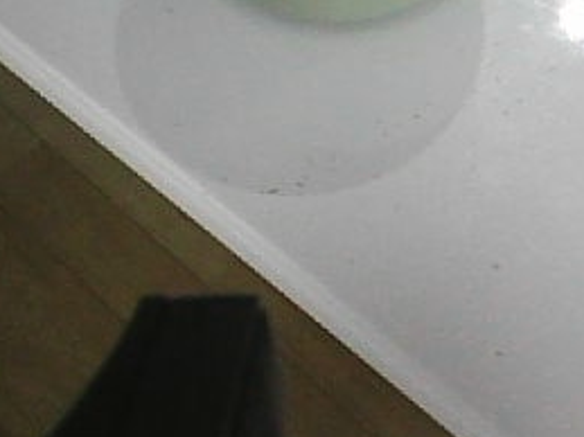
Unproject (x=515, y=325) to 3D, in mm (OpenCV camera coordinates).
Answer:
(73, 35, 366)

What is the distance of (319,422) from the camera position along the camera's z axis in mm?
1145

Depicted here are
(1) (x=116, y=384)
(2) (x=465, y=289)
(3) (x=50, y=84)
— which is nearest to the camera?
(1) (x=116, y=384)

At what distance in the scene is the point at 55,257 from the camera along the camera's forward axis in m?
1.239

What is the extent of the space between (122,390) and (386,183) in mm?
296

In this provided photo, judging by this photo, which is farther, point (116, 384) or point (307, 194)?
point (307, 194)

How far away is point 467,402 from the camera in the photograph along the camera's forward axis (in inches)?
14.14

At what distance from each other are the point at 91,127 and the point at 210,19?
0.059 m

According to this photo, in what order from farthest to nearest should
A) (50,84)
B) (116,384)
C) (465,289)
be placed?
(50,84)
(465,289)
(116,384)

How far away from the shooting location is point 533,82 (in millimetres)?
398

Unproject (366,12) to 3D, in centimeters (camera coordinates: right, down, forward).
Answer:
(2.5, -7.0, 37.5)

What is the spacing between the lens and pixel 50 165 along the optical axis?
127.8 centimetres

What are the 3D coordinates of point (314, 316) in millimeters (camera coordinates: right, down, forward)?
(8, 32, 375)

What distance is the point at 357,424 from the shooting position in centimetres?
114.0

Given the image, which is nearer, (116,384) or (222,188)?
(116,384)

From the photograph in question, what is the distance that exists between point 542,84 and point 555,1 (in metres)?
0.037

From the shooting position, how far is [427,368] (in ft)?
1.194

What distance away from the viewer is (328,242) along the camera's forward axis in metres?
0.383

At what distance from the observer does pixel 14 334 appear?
121.1 centimetres

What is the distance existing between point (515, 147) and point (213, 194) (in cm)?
10.8

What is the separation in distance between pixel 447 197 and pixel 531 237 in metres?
0.032

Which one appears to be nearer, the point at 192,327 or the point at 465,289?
the point at 192,327

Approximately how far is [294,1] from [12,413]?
89.5cm
